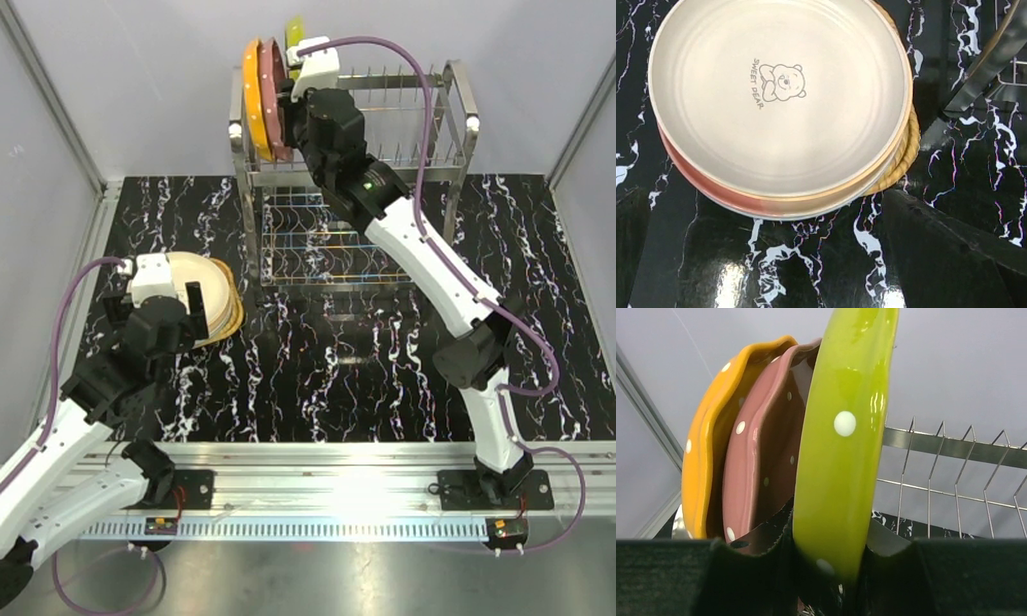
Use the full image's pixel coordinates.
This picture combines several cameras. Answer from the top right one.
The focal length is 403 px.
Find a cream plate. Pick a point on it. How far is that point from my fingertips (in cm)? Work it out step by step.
Where the fingertips would meet: pixel (769, 202), depth ≈ 14.9 cm
Cream plate: pixel (779, 90), depth ≈ 32.1 cm
Ahead = object depth − fingertip depth = 32.1 − 14.9 = 17.2 cm
Right of the fingertips ≈ 0.6 cm
Down from the fingertips ≈ -6.7 cm
Distance = √(ahead² + right² + down²) = √(17.2² + 0.6² + (-6.7)²) = 18.5 cm
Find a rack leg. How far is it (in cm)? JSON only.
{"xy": [1020, 12], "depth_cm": 24.8}
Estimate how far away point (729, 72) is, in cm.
32.0
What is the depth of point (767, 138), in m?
0.31
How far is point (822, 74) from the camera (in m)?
0.33
